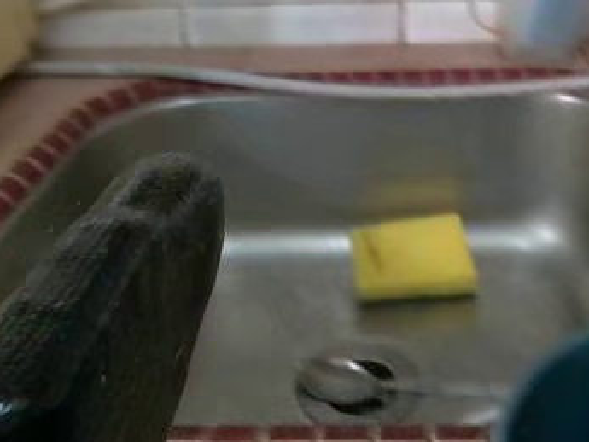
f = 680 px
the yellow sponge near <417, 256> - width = 91 mm
